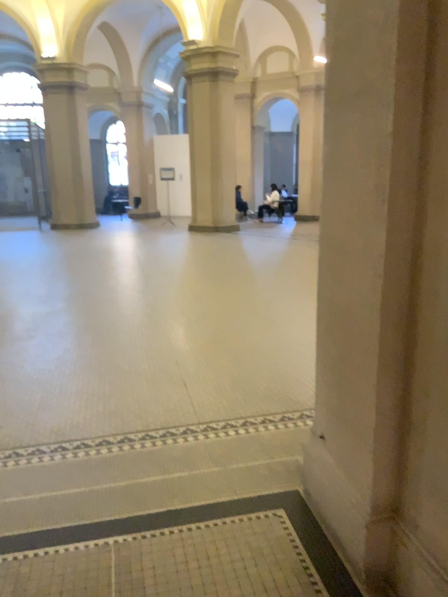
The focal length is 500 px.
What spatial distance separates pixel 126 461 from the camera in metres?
2.73

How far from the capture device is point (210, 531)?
7.11 ft

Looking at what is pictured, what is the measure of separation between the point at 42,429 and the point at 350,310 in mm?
2145

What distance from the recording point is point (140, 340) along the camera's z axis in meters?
4.71

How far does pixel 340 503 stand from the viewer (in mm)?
2020

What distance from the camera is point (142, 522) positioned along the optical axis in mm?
2236

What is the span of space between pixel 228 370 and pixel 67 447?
147cm

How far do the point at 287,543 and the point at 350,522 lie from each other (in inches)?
12.4

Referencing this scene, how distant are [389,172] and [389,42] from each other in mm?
393

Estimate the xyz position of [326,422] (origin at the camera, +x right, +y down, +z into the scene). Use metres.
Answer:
(0.46, 0.58, 2.21)

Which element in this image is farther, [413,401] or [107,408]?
[107,408]

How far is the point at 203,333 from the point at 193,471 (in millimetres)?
2295

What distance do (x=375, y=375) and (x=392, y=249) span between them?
0.45m

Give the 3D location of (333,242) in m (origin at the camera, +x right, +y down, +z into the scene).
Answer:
(0.44, -0.19, 1.97)

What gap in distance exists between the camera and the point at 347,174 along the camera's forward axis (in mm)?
1843

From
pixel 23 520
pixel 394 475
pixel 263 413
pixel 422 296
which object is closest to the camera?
pixel 422 296

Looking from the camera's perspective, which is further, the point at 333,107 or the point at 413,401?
the point at 333,107

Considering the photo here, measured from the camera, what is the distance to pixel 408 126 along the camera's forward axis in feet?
5.13

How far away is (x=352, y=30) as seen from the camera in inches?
69.2

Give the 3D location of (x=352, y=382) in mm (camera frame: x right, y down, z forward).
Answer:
(502, 352, 1943)

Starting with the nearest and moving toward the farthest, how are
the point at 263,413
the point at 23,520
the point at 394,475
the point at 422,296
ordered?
the point at 422,296, the point at 394,475, the point at 23,520, the point at 263,413

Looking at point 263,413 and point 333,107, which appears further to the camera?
point 263,413

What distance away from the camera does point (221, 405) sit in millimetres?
3381
